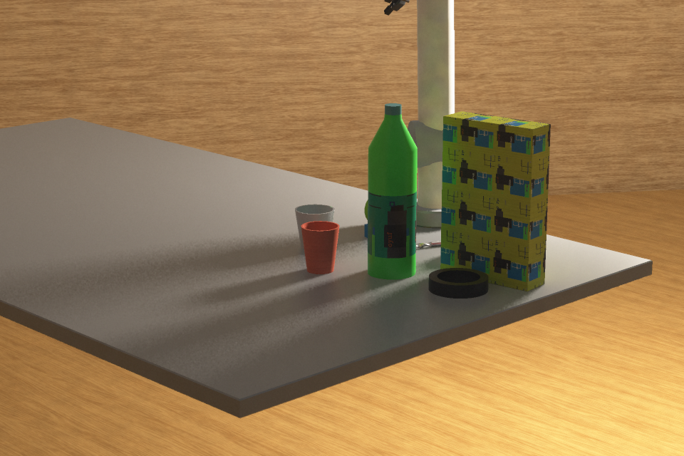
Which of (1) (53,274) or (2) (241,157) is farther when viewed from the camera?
(2) (241,157)

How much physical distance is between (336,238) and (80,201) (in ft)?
2.50

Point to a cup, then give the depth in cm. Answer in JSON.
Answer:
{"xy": [320, 246], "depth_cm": 274.7}

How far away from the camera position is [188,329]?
2473 millimetres

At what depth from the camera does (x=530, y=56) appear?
625.8 centimetres

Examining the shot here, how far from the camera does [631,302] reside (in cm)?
502.5

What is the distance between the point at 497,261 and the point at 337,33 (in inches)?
138.17

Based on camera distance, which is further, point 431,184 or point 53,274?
point 431,184

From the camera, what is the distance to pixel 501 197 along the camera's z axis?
2663 mm

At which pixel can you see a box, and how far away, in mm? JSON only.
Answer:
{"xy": [495, 197], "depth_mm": 2670}

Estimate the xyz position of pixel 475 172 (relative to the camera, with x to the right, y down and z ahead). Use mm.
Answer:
(236, -99, 2686)

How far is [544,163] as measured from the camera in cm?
264.2

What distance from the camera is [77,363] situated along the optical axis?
14.660ft

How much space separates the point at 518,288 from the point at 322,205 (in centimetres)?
46.7

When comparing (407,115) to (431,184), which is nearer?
(431,184)

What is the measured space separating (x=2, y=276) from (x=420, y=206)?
861 millimetres

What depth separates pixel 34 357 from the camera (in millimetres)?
4515

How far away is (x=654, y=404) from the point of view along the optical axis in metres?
4.16

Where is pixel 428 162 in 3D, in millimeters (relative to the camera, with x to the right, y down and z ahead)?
(174, -131, 3061)
